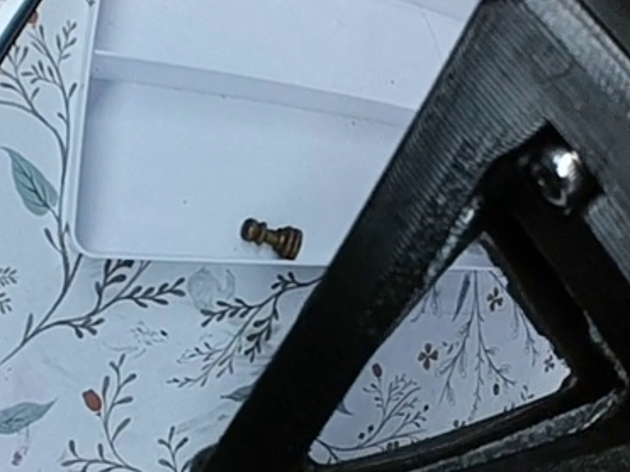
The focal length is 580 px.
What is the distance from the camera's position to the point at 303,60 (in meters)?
0.287

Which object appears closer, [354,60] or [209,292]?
[209,292]

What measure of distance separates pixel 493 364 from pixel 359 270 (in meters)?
0.315

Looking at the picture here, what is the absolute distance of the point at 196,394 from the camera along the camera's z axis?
25.5 centimetres

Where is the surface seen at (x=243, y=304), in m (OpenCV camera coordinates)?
(-0.033, 0.032, 0.268)

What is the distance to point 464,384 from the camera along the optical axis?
33.5cm

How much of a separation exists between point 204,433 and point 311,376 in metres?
0.212

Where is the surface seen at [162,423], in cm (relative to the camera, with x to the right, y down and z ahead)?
(-6.9, 8.5, 24.6)

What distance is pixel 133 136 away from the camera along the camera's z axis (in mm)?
244

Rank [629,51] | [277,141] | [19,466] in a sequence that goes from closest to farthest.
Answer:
1. [629,51]
2. [19,466]
3. [277,141]

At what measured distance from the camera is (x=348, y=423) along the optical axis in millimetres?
294

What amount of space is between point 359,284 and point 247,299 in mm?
212

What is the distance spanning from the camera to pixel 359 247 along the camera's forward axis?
0.206 ft

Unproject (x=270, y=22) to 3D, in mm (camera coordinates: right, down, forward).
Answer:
(-22, -108, 279)

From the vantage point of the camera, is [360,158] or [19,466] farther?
[360,158]

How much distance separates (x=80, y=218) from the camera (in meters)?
0.232

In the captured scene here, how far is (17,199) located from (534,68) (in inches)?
8.75

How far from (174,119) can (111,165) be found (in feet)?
0.118

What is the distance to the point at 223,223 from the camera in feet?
0.864

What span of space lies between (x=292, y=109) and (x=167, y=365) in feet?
0.451

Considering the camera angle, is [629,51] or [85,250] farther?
[85,250]

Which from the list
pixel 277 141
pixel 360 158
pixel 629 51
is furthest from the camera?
pixel 360 158

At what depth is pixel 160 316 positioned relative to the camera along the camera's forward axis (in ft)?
0.816
